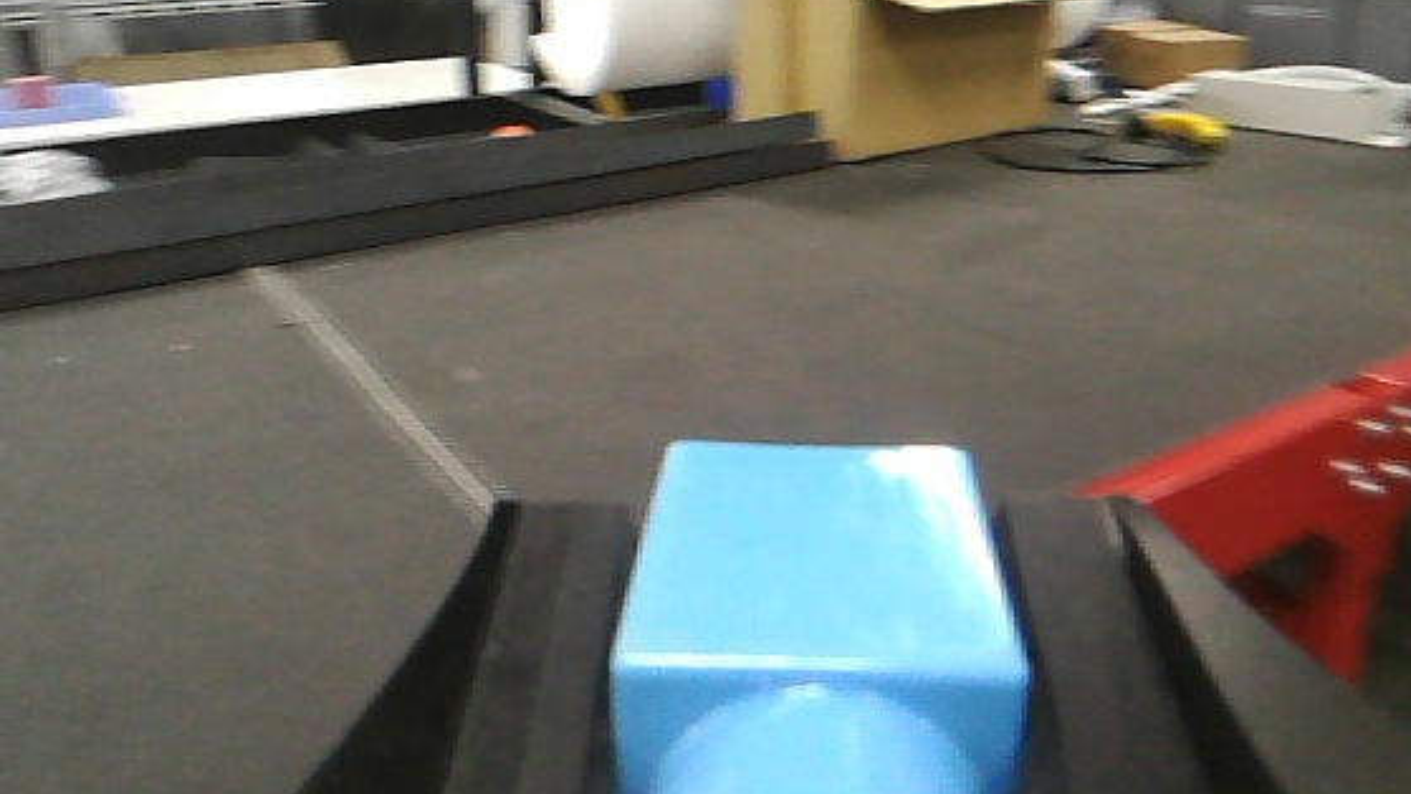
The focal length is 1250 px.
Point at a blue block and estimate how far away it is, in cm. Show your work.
Position in the image: (823, 646)
Endpoints: (610, 670), (1030, 670)
Size in the image = 1030 - 610 = 420 px
True size ≈ 3.3 cm
Depth = focal length * true size / size in the image = 1250 * 3.3 / 420 = 9.8 cm
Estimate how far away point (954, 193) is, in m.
1.92
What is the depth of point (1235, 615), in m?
0.09
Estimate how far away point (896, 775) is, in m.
0.08
